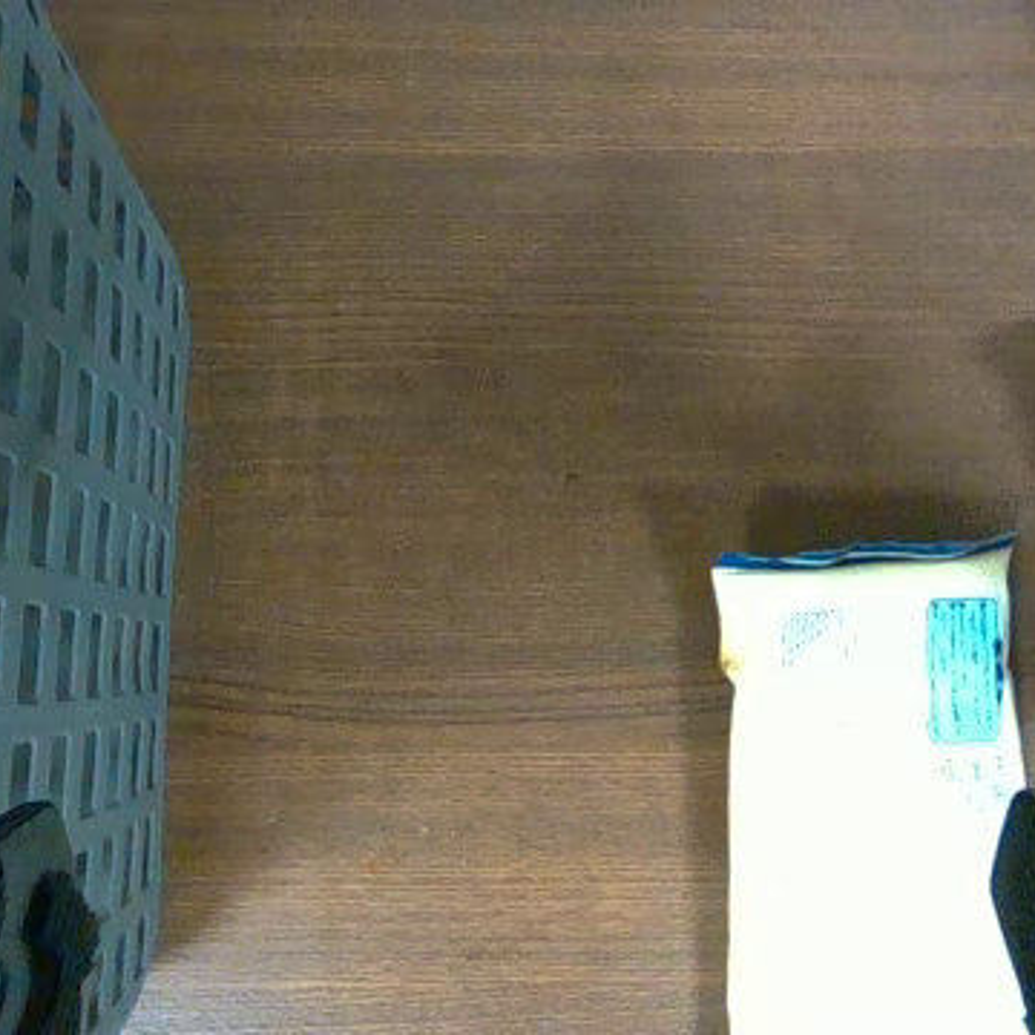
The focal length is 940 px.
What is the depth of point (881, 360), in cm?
43.7
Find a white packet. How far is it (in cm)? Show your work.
Location: (866, 628)
Opposite edges: (733, 792), (1026, 783)
Size in pixels = sqrt((1026 - 733)^2 + (792 - 783)^2) = 293 px
Actual size ≈ 11.6 cm
Depth = focal length * actual size / size in pixels = 940 * 11.6 / 293 = 37.2 cm
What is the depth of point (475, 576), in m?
0.422
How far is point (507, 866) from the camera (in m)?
0.401
